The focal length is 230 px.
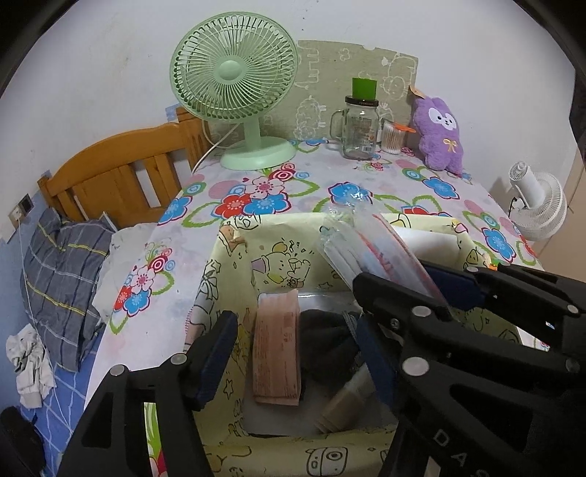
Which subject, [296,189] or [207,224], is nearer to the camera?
[207,224]

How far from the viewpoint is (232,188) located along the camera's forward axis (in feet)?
1.26

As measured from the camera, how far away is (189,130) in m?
0.48

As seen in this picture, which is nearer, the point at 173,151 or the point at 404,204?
the point at 404,204

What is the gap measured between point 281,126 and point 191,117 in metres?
0.24

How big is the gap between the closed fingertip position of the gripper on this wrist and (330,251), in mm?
44

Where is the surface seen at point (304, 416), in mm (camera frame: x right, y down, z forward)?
(7, 124, 144)

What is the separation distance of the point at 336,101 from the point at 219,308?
1.894 ft

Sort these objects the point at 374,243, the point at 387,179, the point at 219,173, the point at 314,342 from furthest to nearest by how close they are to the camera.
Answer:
the point at 219,173
the point at 387,179
the point at 314,342
the point at 374,243

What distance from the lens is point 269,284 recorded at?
20.3cm

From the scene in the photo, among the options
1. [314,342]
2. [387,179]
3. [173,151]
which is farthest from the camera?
[173,151]

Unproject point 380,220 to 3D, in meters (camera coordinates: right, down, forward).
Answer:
(0.049, -0.021, 0.122)

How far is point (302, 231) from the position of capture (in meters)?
0.16

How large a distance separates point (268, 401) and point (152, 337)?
0.467ft

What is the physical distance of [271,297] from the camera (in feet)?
0.67

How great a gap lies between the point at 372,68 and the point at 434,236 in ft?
1.74

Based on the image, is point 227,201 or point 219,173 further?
point 219,173

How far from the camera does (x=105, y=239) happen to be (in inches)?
22.89

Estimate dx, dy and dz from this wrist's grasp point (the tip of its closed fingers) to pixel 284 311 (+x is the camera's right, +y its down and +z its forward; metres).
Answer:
(-0.009, 0.011, 0.053)

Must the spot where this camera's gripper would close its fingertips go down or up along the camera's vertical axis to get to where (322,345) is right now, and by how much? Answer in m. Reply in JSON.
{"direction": "down", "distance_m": 0.027}

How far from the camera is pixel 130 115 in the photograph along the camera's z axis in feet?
1.44

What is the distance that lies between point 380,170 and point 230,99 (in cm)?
32.2

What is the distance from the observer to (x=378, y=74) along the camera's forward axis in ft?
1.34

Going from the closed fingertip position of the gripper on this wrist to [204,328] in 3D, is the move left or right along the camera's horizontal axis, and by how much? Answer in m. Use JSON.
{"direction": "left", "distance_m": 0.048}

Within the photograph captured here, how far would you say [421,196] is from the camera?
36.1 centimetres

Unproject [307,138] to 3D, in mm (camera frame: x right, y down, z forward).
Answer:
(34, -321, 558)

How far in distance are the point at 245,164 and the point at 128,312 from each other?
0.35 metres
